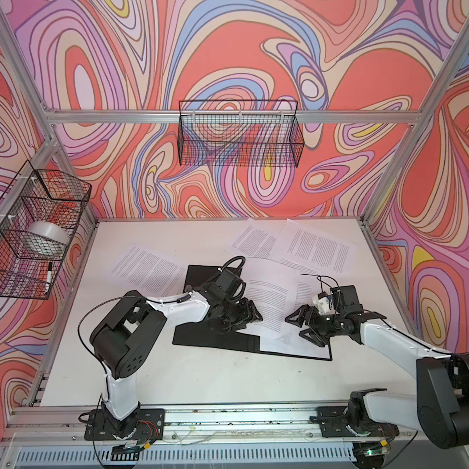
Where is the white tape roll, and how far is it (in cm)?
(43, 239), 71.3 cm
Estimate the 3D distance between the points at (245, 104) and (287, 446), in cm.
98.7
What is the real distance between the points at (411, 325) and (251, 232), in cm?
65.8
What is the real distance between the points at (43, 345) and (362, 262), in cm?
116.9
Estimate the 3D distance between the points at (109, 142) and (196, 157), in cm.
30.9
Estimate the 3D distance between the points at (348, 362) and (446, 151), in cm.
69.2
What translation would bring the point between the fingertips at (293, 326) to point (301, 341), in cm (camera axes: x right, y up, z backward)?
2.4, -4.3, 0.6
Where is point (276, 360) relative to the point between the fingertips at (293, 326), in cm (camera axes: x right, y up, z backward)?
-5.9, -9.7, 2.6
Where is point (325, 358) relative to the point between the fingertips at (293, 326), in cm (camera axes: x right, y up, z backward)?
8.6, -8.4, 4.1
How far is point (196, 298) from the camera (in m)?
0.654
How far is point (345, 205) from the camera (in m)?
1.247
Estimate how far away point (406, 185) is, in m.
1.051
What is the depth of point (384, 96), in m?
0.913
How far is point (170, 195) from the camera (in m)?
1.189
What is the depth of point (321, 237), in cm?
117.9
